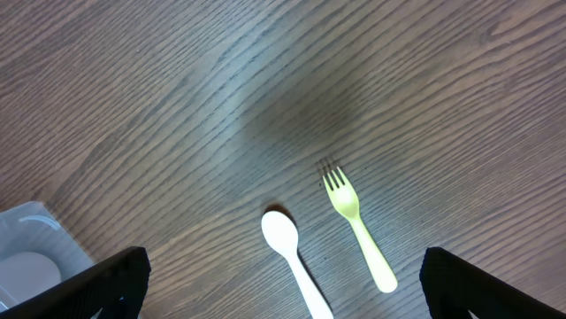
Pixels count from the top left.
the yellow utensil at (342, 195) left/right of gripper: right
forward gap from the jaw tips along the gripper's pointing direction to the white spoon (millimetres): 165
the yellow utensil forward separation from the fingertips along the gripper's pointing direction (millimetres): 170
